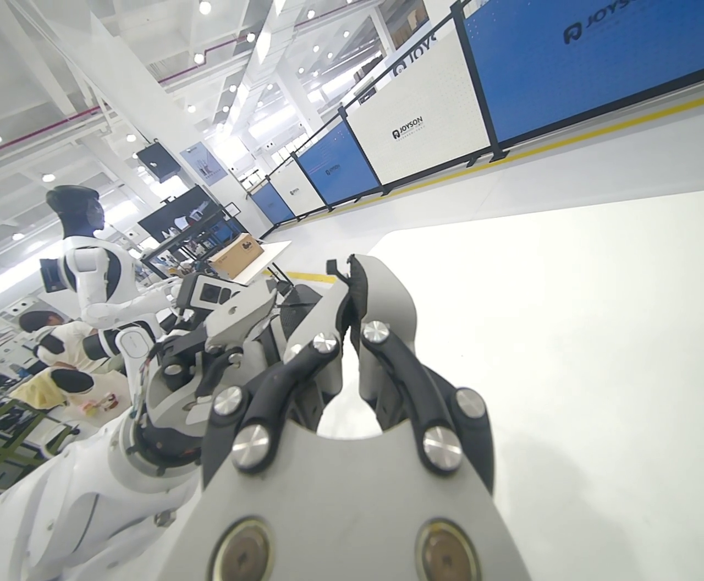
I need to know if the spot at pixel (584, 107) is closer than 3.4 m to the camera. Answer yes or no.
yes

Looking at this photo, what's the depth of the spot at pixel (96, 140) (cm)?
It's about 382 cm away.

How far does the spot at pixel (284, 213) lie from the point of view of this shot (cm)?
It's about 486 cm away.

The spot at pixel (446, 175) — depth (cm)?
Approximately 260 cm.

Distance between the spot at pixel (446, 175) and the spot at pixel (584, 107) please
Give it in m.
About 1.14 m, straight-line.

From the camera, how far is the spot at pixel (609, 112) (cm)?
Looks like 174 cm.

